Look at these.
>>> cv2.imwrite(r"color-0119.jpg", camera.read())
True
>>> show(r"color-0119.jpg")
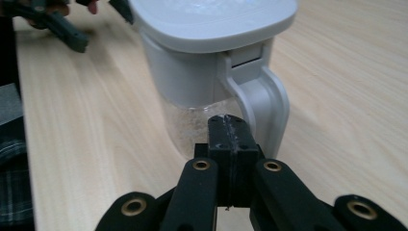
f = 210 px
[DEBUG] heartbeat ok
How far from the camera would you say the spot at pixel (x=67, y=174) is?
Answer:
16.9 centimeters
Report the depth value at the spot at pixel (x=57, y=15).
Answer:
21.7 centimeters
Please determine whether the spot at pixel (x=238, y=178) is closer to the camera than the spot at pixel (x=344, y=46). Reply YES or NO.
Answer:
YES
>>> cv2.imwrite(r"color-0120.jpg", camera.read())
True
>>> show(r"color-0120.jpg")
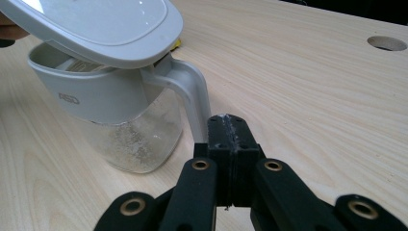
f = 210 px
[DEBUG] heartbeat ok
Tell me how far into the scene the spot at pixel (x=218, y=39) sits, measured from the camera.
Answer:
35.4 centimeters
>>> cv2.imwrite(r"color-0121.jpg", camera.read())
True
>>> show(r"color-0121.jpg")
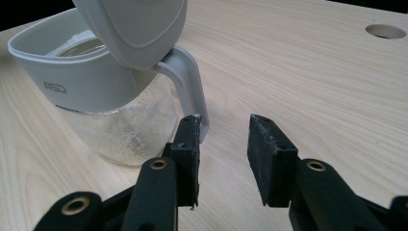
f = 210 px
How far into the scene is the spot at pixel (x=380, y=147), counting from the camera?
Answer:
17.2 centimeters
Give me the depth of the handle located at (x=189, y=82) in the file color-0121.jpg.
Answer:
13.1 centimeters
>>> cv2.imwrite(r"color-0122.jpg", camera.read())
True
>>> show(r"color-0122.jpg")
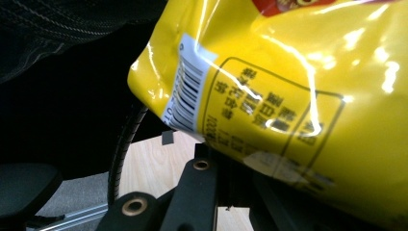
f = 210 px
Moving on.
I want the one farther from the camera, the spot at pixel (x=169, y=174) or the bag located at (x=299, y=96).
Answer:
The spot at pixel (x=169, y=174)
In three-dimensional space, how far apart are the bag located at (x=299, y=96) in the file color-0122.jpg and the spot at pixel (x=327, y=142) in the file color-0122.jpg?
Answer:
1.2 centimeters
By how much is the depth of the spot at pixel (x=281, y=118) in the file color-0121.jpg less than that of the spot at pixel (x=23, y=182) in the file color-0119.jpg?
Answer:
6.3 centimeters
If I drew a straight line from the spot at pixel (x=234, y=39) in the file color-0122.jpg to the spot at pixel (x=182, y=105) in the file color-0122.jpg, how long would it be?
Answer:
2.5 centimeters
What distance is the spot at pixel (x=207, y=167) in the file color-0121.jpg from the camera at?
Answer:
17.2 centimeters
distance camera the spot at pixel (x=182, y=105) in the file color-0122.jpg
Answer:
6.7 centimeters
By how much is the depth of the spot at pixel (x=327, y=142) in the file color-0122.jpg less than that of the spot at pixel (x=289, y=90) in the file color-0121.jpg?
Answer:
18.4 centimeters
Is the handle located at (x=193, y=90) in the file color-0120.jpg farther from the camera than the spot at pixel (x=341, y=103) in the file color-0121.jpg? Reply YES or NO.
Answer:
NO
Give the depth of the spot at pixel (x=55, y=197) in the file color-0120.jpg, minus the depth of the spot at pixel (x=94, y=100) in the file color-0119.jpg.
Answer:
-5.3 centimeters
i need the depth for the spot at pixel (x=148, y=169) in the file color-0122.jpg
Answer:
32.2 centimeters
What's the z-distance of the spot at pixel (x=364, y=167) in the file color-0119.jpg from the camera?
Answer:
16.3 centimeters
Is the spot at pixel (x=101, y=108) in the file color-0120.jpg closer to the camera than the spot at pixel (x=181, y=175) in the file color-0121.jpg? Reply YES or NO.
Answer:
NO
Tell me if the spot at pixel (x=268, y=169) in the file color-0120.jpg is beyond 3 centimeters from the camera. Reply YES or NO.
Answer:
YES
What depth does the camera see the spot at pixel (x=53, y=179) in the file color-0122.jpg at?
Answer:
26.6 centimeters
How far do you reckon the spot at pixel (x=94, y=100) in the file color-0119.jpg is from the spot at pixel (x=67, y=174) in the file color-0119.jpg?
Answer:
8.4 centimeters
